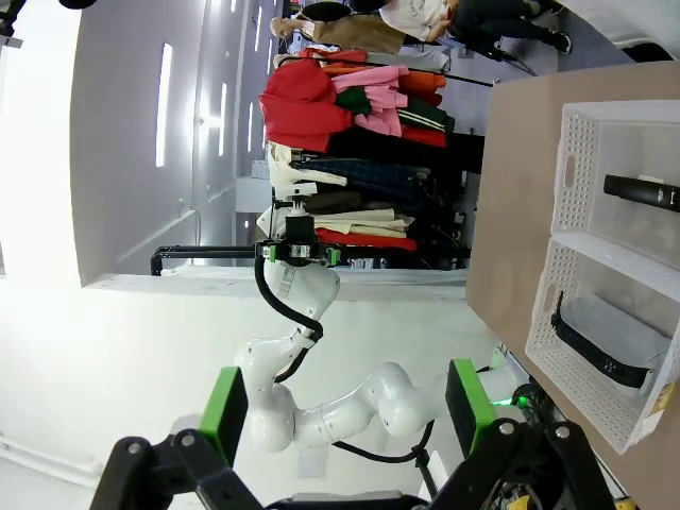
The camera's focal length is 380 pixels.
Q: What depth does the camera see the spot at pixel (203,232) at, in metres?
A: 4.59
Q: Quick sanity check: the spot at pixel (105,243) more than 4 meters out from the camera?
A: no
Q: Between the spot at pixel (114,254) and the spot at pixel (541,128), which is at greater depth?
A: spot at pixel (114,254)
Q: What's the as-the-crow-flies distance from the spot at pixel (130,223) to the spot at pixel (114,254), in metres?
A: 0.33
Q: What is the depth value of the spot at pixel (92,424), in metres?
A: 2.11
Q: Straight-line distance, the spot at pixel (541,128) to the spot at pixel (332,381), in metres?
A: 1.75
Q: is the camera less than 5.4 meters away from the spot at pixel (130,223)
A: yes
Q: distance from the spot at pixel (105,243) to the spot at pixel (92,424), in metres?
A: 1.26
